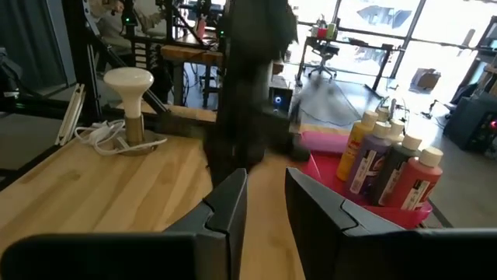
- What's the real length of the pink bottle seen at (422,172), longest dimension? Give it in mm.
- 112 mm.
